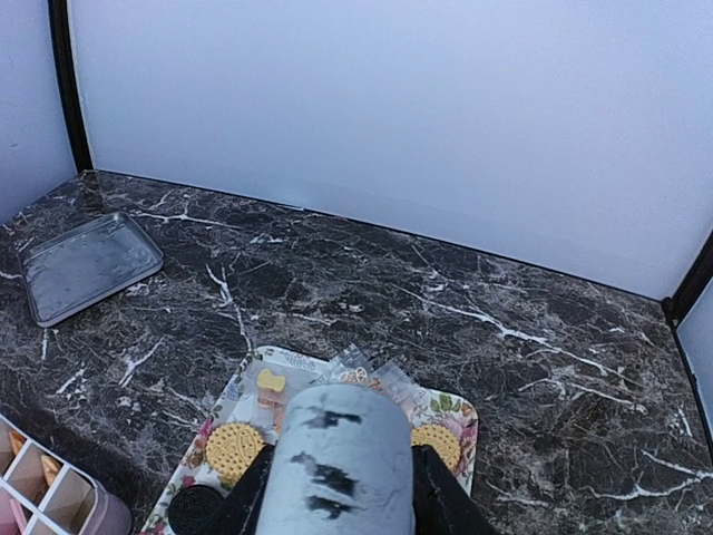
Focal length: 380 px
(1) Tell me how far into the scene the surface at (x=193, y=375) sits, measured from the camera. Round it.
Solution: 33 cm
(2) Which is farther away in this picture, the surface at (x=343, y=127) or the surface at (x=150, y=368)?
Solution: The surface at (x=343, y=127)
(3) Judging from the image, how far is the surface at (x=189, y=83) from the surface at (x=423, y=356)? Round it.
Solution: 53 cm
